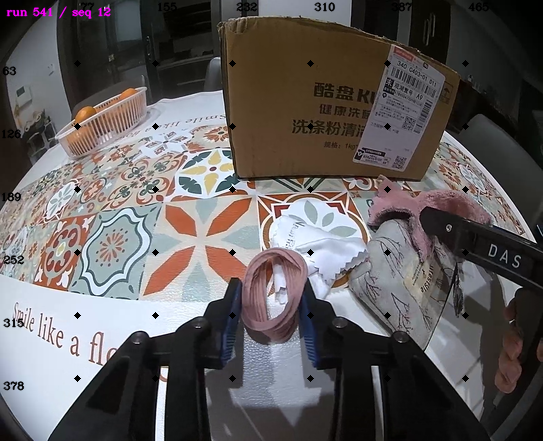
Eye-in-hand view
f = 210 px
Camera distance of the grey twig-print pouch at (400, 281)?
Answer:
The distance between the camera and the grey twig-print pouch at (400, 281) comes out to 4.0in.
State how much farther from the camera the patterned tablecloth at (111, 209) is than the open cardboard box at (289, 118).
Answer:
The extra depth of the patterned tablecloth at (111, 209) over the open cardboard box at (289, 118) is 1.1in.
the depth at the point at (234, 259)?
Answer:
Measured from the camera, the point at (234, 259) is 5.6in away.
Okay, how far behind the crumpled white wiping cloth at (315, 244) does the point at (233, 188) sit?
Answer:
Relative to the camera, the point at (233, 188) is deeper than the crumpled white wiping cloth at (315, 244) by 2.3in.
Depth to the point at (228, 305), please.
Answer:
In this image, the depth of the point at (228, 305) is roughly 3.6in.
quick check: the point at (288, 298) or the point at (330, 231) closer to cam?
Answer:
Looking at the point at (288, 298) and the point at (330, 231), the camera sits closer to the point at (288, 298).
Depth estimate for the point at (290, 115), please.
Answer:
The camera depth at the point at (290, 115) is 5.8in.
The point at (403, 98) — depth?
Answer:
The point at (403, 98) sits 5.0in from the camera.
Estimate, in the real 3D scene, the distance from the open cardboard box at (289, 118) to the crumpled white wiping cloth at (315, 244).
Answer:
The vector from the open cardboard box at (289, 118) to the crumpled white wiping cloth at (315, 244) has a length of 3.9in.
